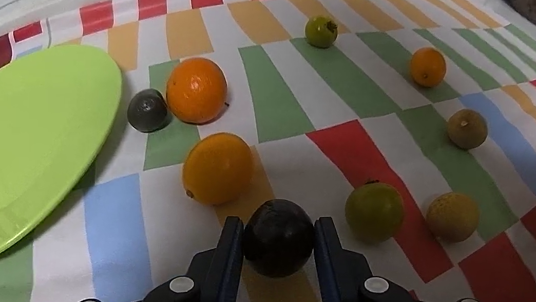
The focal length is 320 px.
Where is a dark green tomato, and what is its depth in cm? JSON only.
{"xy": [280, 233], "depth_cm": 10.8}
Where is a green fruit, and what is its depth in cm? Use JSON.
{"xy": [374, 208], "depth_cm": 13.3}
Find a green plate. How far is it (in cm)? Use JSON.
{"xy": [20, 138], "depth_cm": 17.7}
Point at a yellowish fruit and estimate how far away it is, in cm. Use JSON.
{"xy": [451, 215], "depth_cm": 13.3}
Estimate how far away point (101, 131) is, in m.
0.165
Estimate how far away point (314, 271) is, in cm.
13.4
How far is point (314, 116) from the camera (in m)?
0.205
